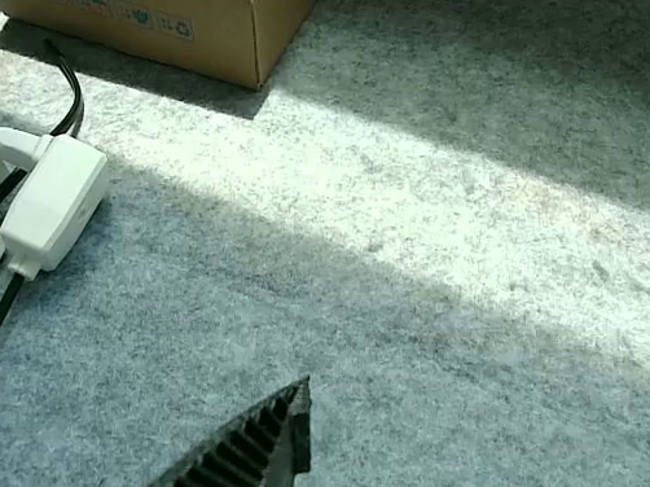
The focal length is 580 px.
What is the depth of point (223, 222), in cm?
25.3
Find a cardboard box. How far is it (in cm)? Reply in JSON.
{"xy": [228, 39], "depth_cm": 27.4}
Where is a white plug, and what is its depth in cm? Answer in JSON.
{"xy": [61, 194], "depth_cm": 21.8}
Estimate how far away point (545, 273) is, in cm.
24.9
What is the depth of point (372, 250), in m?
0.250
